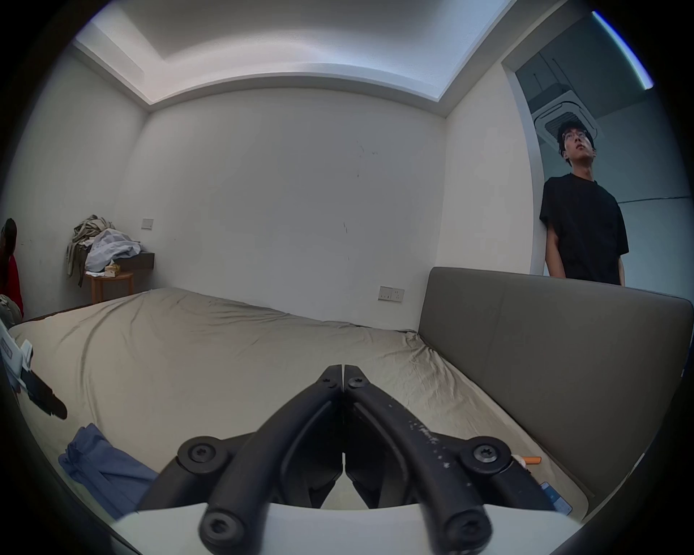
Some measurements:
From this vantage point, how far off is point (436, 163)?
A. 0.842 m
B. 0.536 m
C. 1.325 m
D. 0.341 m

C

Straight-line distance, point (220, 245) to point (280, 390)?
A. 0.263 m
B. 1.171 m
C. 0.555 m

B

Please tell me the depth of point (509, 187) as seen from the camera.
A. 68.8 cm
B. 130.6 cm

A

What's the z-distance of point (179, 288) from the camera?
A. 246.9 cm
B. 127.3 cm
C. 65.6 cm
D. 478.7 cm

B

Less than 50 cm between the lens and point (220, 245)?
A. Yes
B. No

B

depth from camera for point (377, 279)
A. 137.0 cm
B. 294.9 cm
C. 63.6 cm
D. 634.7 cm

A

